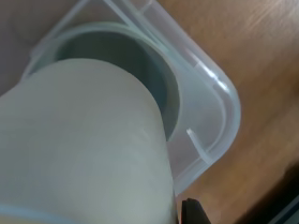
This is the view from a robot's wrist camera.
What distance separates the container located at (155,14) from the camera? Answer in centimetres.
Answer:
26.8 cm
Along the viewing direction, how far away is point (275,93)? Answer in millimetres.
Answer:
303 mm
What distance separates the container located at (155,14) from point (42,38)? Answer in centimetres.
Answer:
8.8 cm
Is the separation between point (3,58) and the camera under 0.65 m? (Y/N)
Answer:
Y
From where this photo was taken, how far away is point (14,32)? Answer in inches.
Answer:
10.4 in
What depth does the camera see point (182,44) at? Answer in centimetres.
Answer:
27.9 cm
